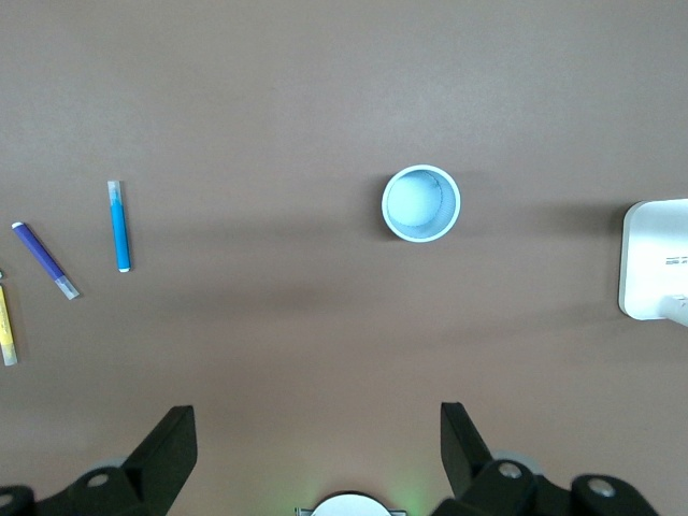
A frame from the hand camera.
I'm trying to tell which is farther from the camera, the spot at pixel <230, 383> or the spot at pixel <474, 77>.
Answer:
The spot at pixel <230, 383>.
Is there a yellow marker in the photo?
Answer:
Yes, part of a yellow marker shows at the left edge.
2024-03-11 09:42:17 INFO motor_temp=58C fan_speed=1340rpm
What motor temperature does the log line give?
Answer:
58 °C
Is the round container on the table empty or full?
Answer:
It looks empty.
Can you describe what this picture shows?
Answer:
A plain greyish-brown surface holds a few coloured markers on the left, a small light blue cup near the middle and a white rounded object at the right edge, with black gripper parts along the bottom.
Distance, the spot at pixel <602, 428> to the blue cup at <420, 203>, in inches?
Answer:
17.9 inches.
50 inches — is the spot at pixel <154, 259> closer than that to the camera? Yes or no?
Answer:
Yes.
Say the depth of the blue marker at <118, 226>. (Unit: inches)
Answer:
23.1 inches.
